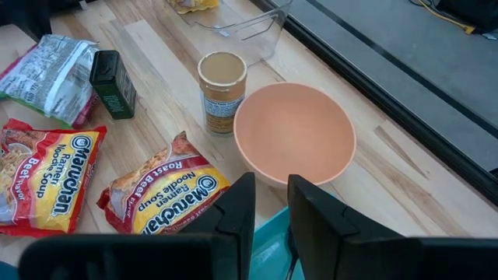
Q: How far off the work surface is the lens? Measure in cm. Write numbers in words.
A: Thirty-two centimetres
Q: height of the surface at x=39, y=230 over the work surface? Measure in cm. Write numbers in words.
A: Three centimetres
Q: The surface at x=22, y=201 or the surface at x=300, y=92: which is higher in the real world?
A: The surface at x=300, y=92
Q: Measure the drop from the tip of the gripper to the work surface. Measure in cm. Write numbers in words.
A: Twenty-two centimetres
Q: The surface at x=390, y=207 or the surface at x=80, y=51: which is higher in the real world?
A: The surface at x=80, y=51
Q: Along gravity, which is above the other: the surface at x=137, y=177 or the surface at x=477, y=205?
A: The surface at x=137, y=177
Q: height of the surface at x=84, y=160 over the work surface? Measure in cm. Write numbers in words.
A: Three centimetres
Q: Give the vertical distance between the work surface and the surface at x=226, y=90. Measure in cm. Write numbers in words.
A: Ten centimetres
